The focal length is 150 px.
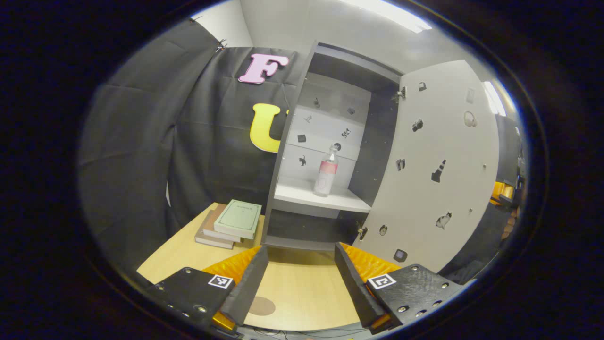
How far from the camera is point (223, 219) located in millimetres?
625

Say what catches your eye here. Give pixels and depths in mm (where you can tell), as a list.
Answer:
- round brown coaster (262, 306)
- tabletop (302, 293)
- white shelf (319, 201): 531 mm
- cabinet door (439, 165)
- bottle (326, 172): 573 mm

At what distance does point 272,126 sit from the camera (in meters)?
0.935

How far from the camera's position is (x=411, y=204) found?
0.341 meters

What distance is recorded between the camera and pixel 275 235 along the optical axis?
1.889ft

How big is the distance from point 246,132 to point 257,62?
70.4 centimetres

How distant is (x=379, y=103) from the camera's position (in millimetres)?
632

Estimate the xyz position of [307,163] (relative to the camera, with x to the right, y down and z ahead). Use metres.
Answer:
(0.039, -0.056, 0.798)

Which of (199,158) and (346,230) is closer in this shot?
(346,230)

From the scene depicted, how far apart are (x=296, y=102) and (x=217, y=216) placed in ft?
2.378

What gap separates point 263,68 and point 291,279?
59.53 inches

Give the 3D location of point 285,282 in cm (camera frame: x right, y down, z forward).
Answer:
(-6.3, 51.3, 46.1)

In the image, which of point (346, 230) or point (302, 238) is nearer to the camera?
point (302, 238)

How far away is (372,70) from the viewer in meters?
0.433

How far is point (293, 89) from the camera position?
944 millimetres

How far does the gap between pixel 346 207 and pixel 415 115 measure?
0.457m

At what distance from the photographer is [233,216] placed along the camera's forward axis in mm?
678

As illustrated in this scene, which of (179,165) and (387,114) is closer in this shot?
(387,114)
